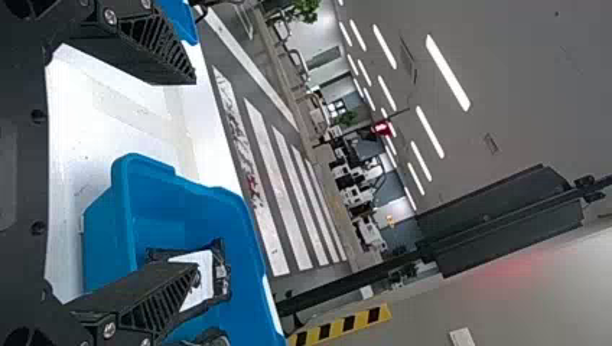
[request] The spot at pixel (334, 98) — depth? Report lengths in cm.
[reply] 811
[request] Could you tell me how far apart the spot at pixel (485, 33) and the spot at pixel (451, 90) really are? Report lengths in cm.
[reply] 145
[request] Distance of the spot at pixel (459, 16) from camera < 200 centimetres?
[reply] No
